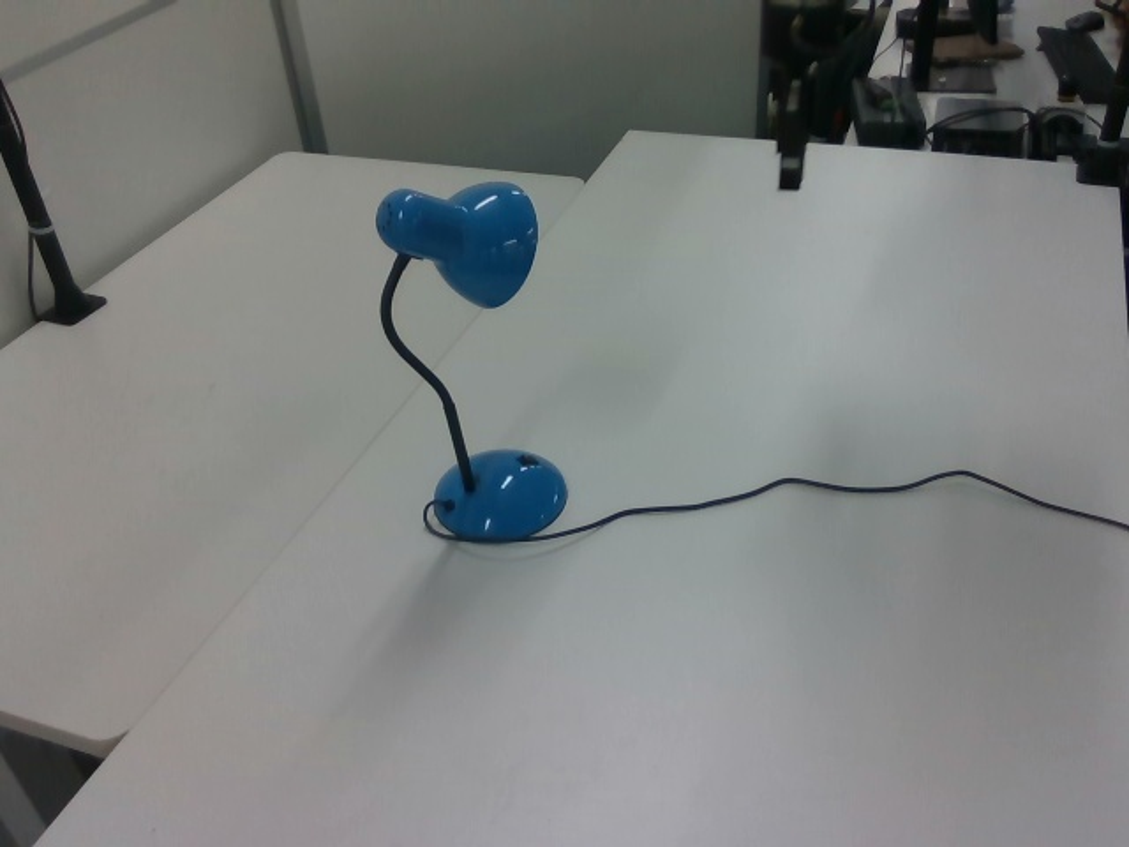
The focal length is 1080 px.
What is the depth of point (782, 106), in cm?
98.3
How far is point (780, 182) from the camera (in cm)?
106.9
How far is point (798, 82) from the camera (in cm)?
99.3
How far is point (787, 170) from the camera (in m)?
1.053
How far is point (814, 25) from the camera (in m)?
0.966
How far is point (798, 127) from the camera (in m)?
0.997
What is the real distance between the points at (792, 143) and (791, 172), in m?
0.037
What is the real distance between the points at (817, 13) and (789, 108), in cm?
8.4
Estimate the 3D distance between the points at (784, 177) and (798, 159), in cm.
2.1
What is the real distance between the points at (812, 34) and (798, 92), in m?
0.051
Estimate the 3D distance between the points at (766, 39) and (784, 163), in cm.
11.8
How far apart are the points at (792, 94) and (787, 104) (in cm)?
1.4
